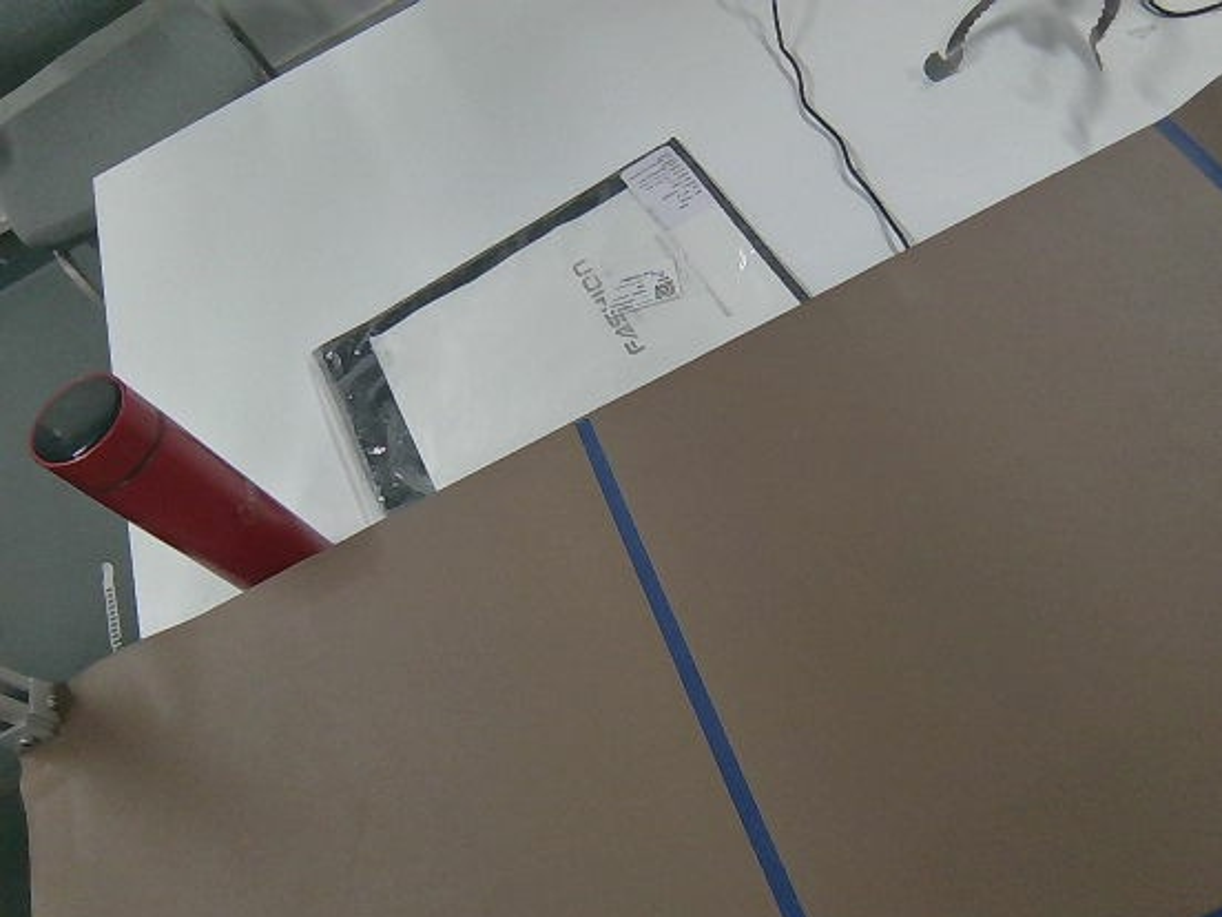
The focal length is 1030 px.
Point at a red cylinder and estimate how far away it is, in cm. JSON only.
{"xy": [167, 475], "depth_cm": 59.1}
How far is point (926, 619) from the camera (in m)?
0.525
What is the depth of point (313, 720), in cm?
59.0
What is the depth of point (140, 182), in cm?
106.4
